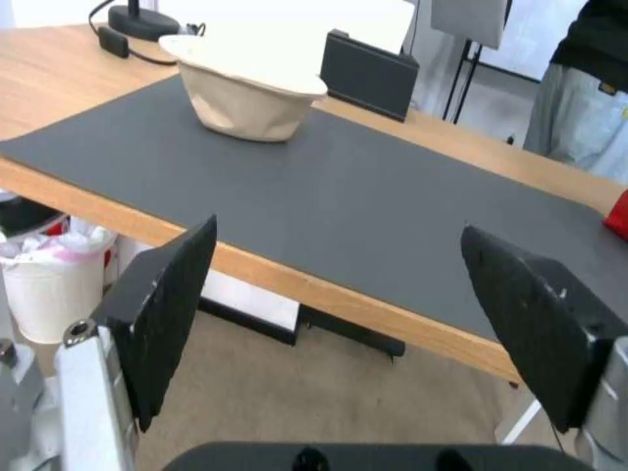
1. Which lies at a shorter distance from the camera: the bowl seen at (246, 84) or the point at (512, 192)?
the bowl seen at (246, 84)
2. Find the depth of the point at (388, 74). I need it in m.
around 0.670 m
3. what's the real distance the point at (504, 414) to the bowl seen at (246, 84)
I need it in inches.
around 56.0 in
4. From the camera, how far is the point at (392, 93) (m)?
around 0.682 m
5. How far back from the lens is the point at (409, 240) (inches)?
around 14.1 in
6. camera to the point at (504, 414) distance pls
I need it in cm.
around 128.5 cm
